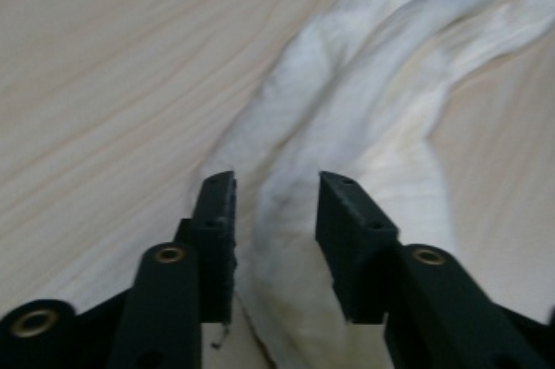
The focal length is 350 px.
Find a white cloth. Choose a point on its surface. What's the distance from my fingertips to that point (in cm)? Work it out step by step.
Where the fingertips would meet: pixel (276, 201), depth ≈ 11.4 cm
White cloth: pixel (340, 116), depth ≈ 16.2 cm
Forward = object depth - fingertip depth = 16.2 - 11.4 = 4.8 cm
Right of the fingertips ≈ 3.4 cm
Down from the fingertips ≈ -3.7 cm
Straight-line distance = sqrt(forward^2 + right^2 + down^2) = sqrt(4.8^2 + 3.4^2 + (-3.7)^2) = 6.9 cm
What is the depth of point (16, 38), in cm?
20.2
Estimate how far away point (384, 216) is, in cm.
7.9
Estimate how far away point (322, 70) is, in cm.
18.7
